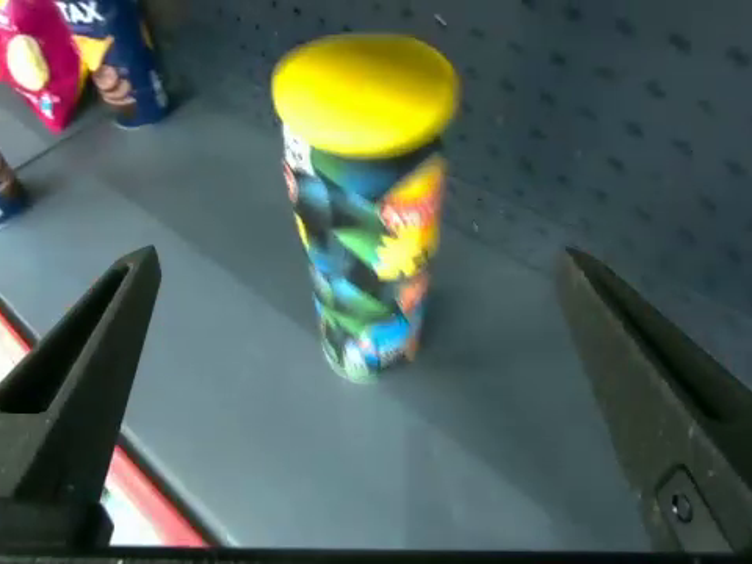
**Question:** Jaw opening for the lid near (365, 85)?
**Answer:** About 6.7 cm

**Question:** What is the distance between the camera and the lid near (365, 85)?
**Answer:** About 18.8 cm

